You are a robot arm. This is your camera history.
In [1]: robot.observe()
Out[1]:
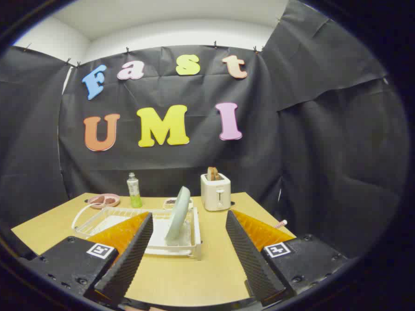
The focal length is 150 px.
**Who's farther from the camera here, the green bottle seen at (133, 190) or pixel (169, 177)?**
Pixel (169, 177)

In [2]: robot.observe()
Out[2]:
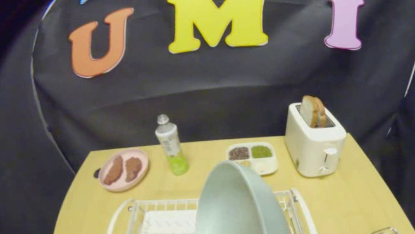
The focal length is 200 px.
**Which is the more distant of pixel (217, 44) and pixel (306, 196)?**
Pixel (217, 44)

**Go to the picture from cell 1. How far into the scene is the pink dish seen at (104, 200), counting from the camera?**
0.694 m

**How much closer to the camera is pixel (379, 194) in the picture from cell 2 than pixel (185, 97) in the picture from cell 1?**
0.596 m

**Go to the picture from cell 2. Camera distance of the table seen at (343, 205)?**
0.395 m

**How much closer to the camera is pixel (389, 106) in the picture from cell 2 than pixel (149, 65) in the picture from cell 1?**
0.219 m

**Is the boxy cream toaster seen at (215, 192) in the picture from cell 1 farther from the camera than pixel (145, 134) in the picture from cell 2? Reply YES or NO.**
NO

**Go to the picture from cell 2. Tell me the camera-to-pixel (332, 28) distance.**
0.601 m

